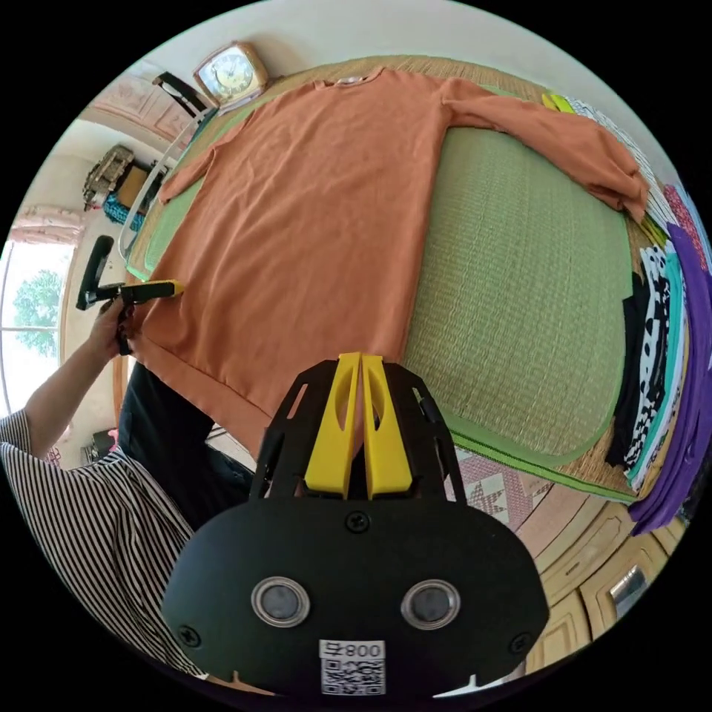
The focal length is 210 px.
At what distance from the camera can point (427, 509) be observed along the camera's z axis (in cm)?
4.6

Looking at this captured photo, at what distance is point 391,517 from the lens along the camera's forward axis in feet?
0.148
